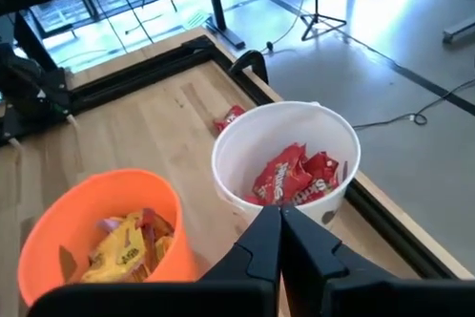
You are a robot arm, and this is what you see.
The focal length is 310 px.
> How wide should I open the fingers to get around the red sweet at (283, 179)?
[A] 63 millimeters
[B] 91 millimeters
A
